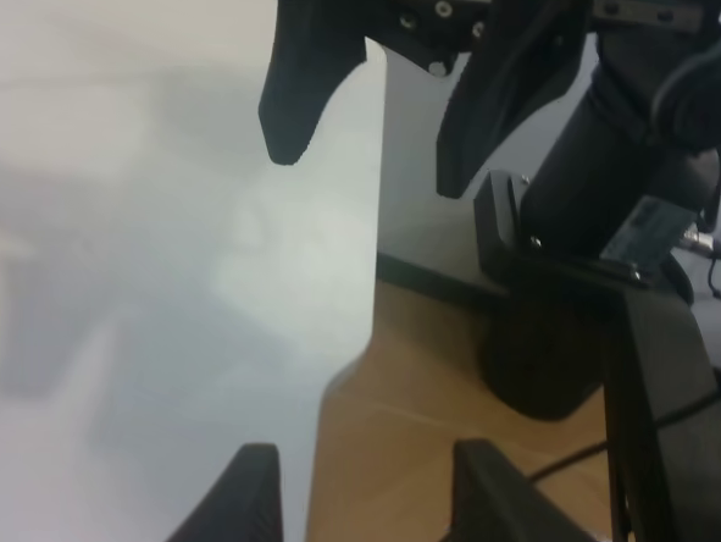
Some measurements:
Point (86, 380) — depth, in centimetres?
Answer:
32.9 centimetres from the camera.
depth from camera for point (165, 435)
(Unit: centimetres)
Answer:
Estimated at 32.8 centimetres.
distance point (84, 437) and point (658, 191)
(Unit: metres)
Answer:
About 0.373 metres apart.
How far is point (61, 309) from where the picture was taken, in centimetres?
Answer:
It's 34.5 centimetres away.
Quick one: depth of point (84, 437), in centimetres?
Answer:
Somewhere near 31.0 centimetres.
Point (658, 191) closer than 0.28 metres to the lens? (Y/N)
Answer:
N
